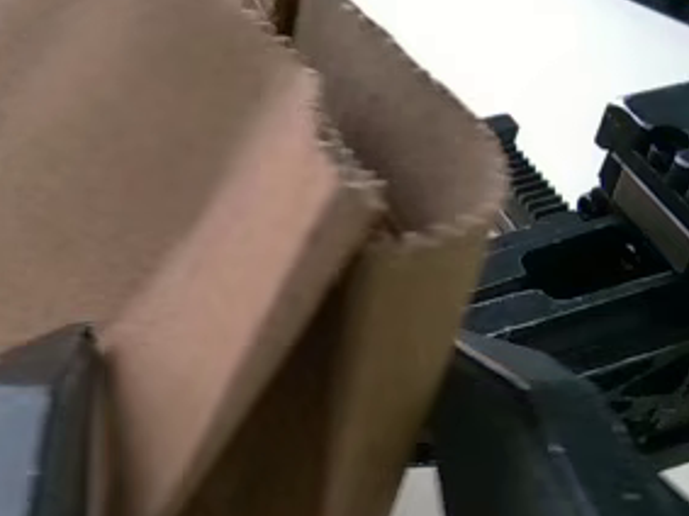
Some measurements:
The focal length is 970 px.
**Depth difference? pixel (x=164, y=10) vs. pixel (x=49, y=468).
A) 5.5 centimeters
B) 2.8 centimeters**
B)

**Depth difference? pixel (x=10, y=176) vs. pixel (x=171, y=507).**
2.2 centimeters

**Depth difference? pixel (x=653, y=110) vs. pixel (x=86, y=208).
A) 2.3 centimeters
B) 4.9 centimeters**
B)

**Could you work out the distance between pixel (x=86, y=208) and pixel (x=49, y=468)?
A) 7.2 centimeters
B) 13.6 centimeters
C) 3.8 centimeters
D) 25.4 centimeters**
C)

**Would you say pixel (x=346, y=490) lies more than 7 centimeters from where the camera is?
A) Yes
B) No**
A)

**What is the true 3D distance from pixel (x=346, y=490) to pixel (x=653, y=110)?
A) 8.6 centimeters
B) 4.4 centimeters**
A)

